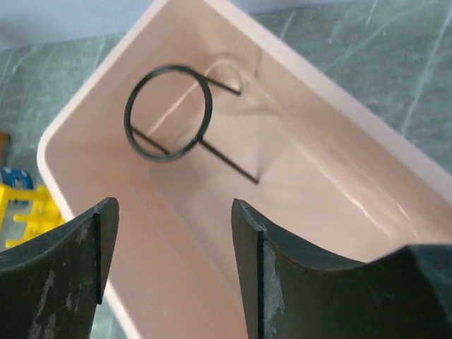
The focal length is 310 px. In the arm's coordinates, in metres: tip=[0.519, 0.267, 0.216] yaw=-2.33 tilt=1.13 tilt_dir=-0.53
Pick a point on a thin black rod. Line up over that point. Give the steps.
Thin black rod: at (152, 143)
Going straight down, the gripper lands at: (262, 221)
Gap right in the image ≈ -0.116 m
Gap up in the image ≈ 0.091 m
Image right, in the arm's axes = (cos(yaw), sin(yaw)) = (cos(-2.33), sin(-2.33)) = (-0.688, -0.725)
Image up, in the arm's axes = (-sin(yaw), cos(yaw)) = (0.725, -0.688)
Move = gap right × image right + gap up × image up = -0.116 × (-0.688, -0.725) + 0.091 × (0.725, -0.688) = (0.146, 0.021) m
Target = tip + move = (0.519, 0.267) + (0.146, 0.021) = (0.665, 0.288) m
Distance to move = √(0.146² + 0.021²) = 0.148 m
Lined up before the move (within 0.02 m)? 0.148 ≥ 0.02, so no
